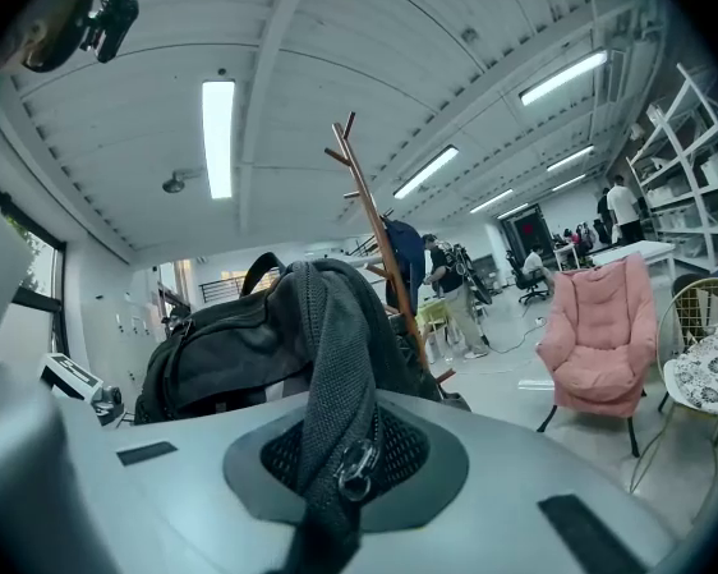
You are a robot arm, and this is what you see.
<question>For this photo, is the spot at (400, 148) or the spot at (527, 271) closer to the camera? Reply in plain English.</question>
<answer>The closer one is the spot at (400, 148).</answer>
<question>Identify whichever of the spot at (518, 400) and the spot at (236, 240) lies farther from the camera. Reply in plain English.</question>
<answer>The spot at (236, 240) is further.</answer>
<question>From this vantage point, how far off is the spot at (454, 171)? Answer in cm. Reply in plain English.</question>
<answer>Maybe 316 cm.</answer>
<question>What's the distance from my viewpoint to the spot at (479, 174)? Answer in cm. Reply in plain English.</question>
<answer>Roughly 328 cm.</answer>
